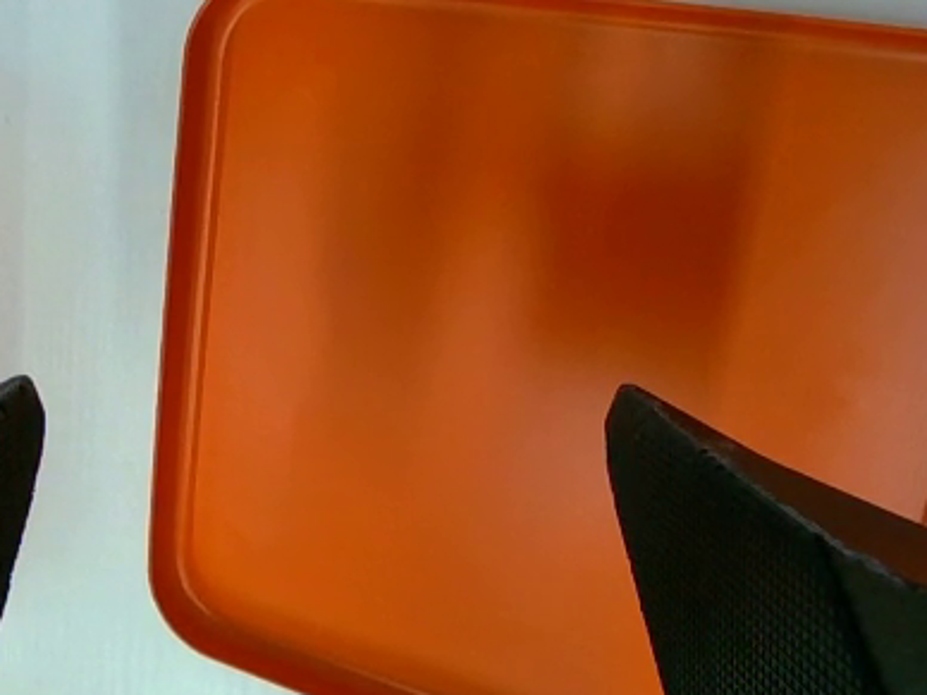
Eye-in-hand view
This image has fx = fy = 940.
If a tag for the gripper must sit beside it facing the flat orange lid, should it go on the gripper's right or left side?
right
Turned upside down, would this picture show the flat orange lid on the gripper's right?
no
